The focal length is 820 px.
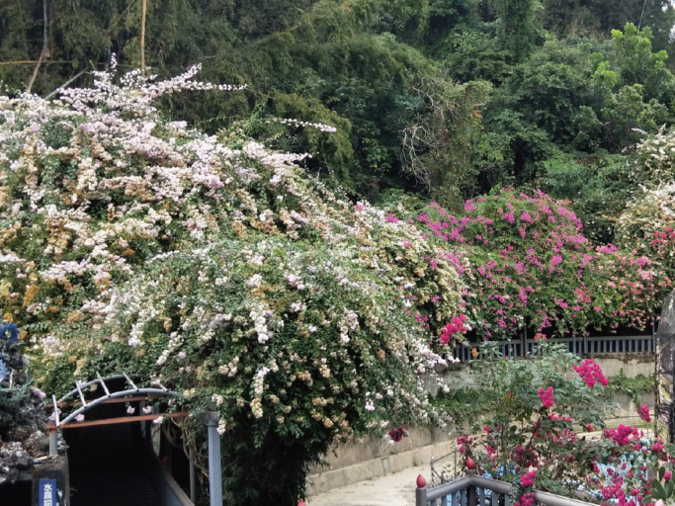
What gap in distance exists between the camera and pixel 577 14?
1018 inches

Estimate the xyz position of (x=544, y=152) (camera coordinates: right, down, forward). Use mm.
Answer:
(4479, -2177, 17564)

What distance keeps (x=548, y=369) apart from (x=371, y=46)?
10303mm

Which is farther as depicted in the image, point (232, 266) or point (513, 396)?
point (232, 266)

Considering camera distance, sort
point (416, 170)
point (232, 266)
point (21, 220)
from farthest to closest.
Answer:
point (416, 170), point (21, 220), point (232, 266)

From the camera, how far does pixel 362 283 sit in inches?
282

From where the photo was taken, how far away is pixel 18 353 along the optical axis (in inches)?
221

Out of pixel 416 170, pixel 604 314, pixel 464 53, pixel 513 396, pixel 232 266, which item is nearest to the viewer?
pixel 513 396

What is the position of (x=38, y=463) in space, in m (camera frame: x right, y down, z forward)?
(-1.85, 1.30, 5.23)

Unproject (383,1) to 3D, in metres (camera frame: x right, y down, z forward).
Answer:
(0.90, -4.87, 15.87)

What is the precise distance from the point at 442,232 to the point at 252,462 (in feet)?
21.2

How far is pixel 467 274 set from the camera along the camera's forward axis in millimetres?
12037

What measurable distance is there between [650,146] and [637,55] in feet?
17.3

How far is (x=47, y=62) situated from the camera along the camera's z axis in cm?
1269

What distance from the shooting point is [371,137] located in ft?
54.0

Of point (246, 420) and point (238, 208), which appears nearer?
point (246, 420)

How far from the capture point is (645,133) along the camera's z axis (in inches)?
668

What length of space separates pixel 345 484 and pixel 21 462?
18.8ft

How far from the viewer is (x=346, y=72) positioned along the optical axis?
15.3 m

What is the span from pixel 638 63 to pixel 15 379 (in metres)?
18.8

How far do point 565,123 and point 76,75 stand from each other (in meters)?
10.7

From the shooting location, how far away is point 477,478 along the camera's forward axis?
5.17 metres

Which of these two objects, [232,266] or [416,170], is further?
[416,170]
